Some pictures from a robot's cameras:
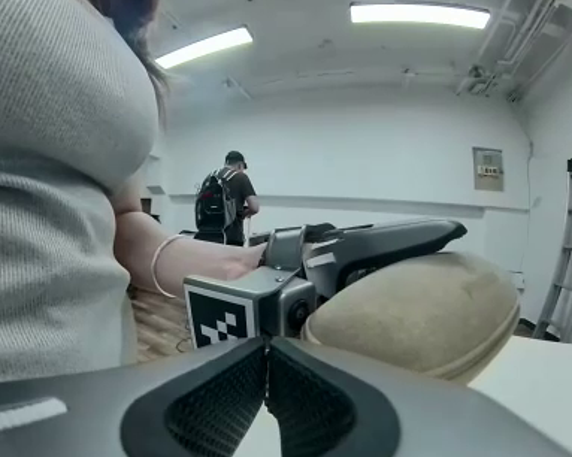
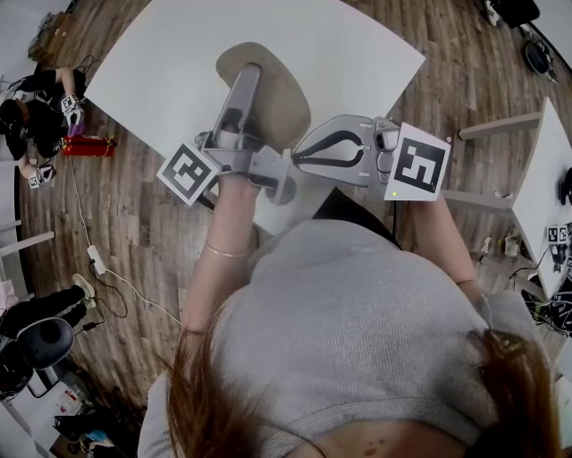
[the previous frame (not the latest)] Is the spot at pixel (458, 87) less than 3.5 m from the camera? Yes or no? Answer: Yes
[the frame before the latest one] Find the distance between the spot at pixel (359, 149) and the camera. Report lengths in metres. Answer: The spot at pixel (359, 149) sits about 2.64 m away.
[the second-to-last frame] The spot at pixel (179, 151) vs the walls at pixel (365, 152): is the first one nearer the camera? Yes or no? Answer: No
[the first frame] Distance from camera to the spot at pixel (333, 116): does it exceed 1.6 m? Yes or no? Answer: Yes
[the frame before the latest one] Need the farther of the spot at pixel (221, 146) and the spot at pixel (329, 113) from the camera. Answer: That's the spot at pixel (221, 146).
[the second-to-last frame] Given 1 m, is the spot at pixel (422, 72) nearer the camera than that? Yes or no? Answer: No
